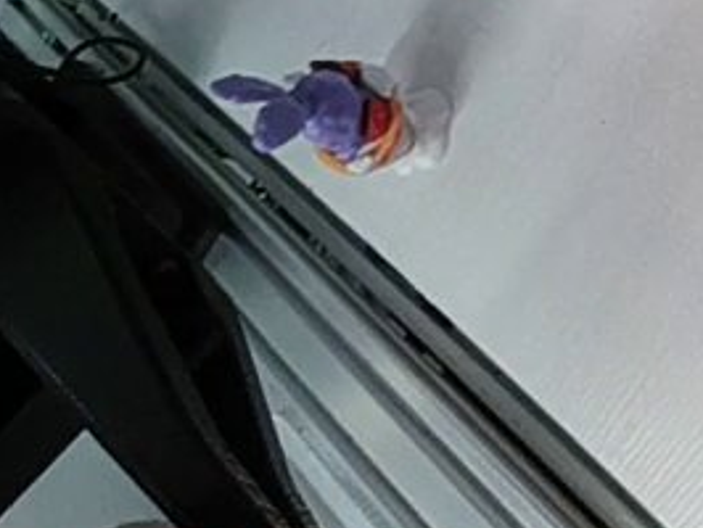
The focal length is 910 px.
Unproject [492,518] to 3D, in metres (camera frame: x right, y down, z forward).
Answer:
(0.059, 0.102, 0.356)

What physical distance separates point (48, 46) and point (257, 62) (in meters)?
0.183

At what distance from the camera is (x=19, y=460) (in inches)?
5.97

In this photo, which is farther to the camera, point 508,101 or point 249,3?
point 249,3

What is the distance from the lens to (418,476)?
0.378 m

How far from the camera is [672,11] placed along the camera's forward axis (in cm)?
34.6

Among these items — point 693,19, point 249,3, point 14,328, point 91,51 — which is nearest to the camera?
point 14,328

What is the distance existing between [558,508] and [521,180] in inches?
5.30

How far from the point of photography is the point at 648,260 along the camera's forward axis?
13.47 inches

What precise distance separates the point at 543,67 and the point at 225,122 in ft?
0.634

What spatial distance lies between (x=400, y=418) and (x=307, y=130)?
0.130 m

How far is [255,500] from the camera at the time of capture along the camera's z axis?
0.346ft

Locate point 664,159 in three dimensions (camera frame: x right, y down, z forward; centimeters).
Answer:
(12.4, -3.7, 34.3)

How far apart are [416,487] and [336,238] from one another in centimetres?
12.6

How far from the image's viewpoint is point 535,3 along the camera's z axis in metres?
0.385

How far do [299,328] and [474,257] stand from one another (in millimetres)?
93

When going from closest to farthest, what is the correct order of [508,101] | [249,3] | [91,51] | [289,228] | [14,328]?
[14,328], [508,101], [289,228], [249,3], [91,51]

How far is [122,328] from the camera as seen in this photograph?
103 millimetres

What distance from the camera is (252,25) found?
1.629 ft

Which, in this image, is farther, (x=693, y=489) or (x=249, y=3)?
(x=249, y=3)

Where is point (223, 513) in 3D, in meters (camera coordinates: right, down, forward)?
(-0.014, 0.029, 0.102)

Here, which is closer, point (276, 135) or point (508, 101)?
point (276, 135)

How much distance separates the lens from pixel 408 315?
406 millimetres
